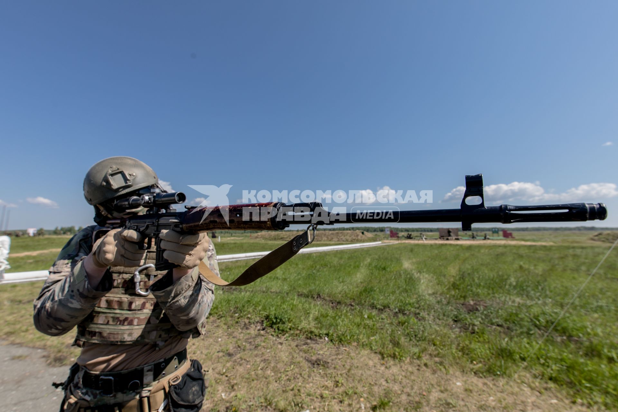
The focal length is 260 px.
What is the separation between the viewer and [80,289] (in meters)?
2.18

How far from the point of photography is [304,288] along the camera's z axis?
9625 millimetres

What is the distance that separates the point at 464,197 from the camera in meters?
1.95

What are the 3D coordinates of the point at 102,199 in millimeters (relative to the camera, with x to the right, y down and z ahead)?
(-2297, -77, 2908)

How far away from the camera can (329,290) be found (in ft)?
30.3

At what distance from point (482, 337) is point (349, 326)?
274 centimetres

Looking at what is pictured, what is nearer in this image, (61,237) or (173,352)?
(173,352)

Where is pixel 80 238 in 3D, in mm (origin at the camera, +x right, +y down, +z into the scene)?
(-2327, 332, 2660)

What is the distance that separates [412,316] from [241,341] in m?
4.26

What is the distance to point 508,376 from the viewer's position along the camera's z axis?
4180 millimetres

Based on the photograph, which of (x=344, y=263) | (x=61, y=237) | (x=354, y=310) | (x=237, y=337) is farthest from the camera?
(x=61, y=237)

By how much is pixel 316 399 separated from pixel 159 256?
9.85 feet

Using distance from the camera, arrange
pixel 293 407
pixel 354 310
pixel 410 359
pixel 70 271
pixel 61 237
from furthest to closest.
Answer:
1. pixel 61 237
2. pixel 354 310
3. pixel 410 359
4. pixel 293 407
5. pixel 70 271

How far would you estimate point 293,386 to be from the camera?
156 inches

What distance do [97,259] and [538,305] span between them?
1023cm

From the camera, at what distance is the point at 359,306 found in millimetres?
7617

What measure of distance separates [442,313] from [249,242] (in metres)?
29.3

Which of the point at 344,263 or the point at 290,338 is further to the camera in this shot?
the point at 344,263

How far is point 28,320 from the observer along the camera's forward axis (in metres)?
6.56

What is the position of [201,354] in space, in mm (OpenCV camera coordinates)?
(-2046, 2823, 4969)

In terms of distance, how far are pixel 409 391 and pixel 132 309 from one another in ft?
12.7

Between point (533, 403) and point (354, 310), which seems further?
point (354, 310)

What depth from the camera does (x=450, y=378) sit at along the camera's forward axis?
4.17 metres
